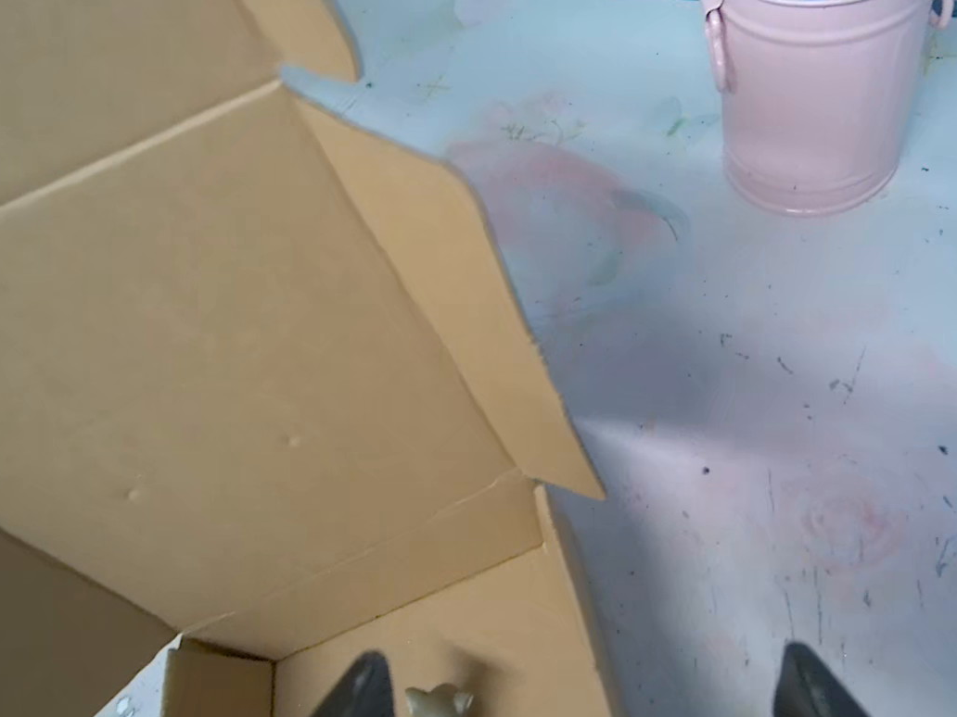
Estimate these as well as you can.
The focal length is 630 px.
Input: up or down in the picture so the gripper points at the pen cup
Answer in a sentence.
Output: To point right at the pen cup, the image-frame shift for the gripper is up.
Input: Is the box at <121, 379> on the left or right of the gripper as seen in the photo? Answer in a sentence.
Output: Relative to the gripper, the box at <121, 379> is on the left.
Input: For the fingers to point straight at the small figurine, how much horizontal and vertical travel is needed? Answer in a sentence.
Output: Aiming the tool tip at the small figurine without moving forward requires 0.049 m to the left and 0.139 m down.
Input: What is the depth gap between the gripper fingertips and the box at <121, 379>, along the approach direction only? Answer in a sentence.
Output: For the fingertips to be even with the box at <121, 379>, the arm must advance 0.086 m.
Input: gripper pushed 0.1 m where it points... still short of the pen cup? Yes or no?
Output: yes
